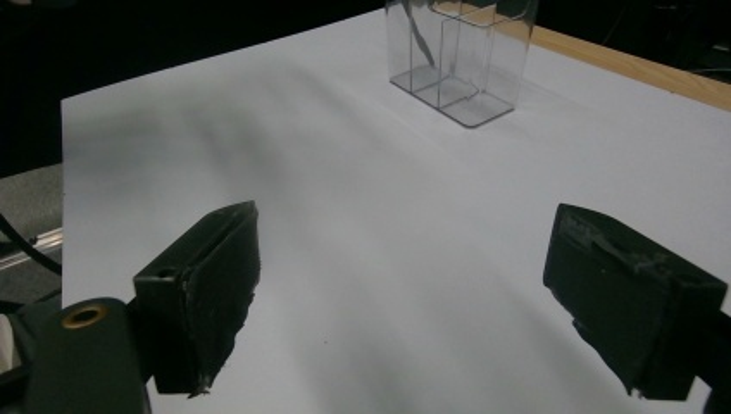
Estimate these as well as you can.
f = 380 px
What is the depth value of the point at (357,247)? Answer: Approximately 240 mm.
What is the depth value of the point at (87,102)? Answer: Approximately 427 mm.
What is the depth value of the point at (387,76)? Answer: Approximately 409 mm.
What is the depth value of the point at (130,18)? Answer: Approximately 925 mm.
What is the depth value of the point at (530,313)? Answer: Approximately 198 mm.
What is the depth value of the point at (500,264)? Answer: Approximately 222 mm.
